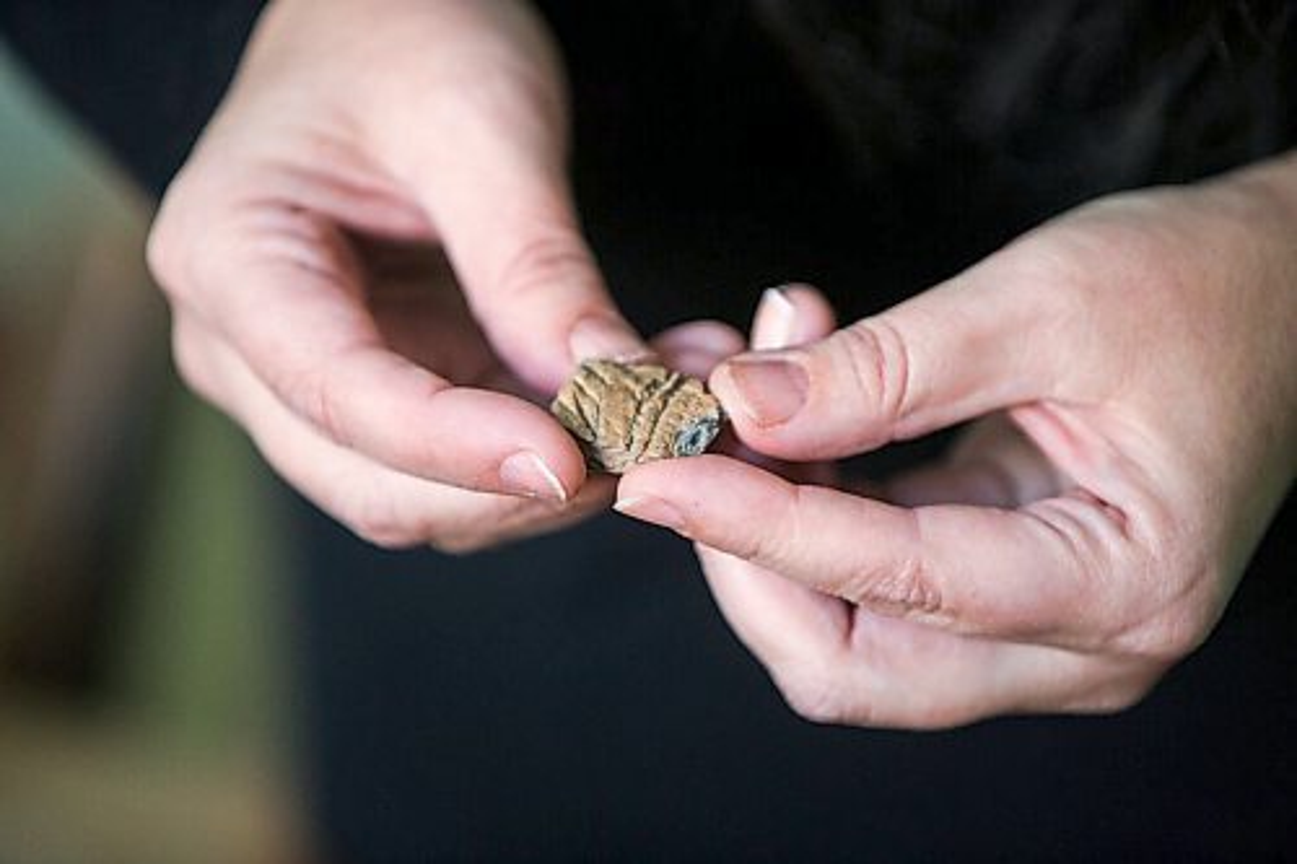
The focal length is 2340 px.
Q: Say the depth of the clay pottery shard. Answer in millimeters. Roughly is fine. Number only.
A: 353
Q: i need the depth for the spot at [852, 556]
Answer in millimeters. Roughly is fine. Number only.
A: 335
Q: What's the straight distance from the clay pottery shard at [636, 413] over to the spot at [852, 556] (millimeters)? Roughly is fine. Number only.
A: 41
